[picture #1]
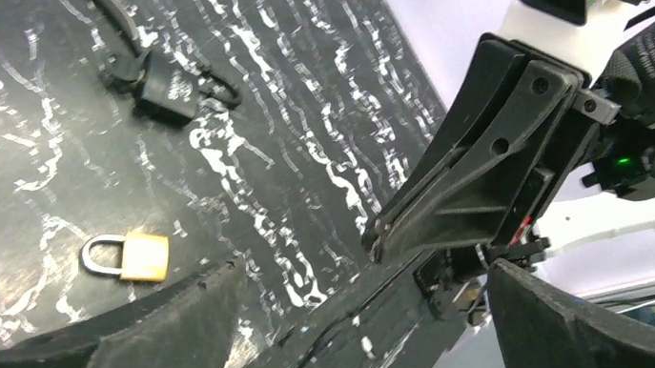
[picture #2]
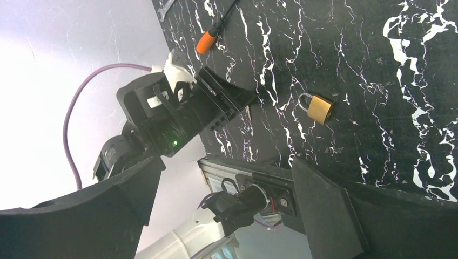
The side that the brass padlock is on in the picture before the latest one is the left.
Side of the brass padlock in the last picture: right.
